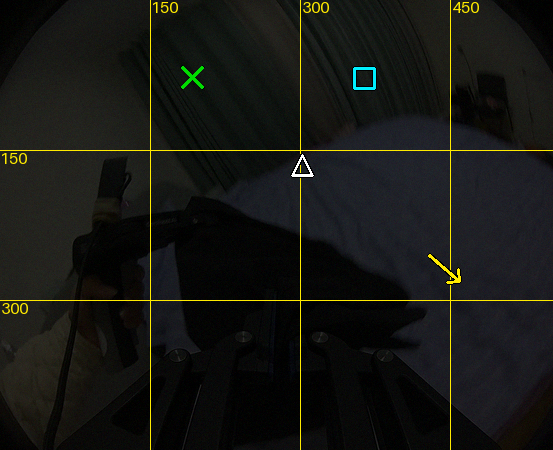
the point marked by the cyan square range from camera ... 1.67 m
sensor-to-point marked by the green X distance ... 1.58 m
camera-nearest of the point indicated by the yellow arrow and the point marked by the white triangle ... The point indicated by the yellow arrow
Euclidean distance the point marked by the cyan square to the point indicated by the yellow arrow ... 2.29 m
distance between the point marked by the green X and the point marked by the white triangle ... 1.57 m
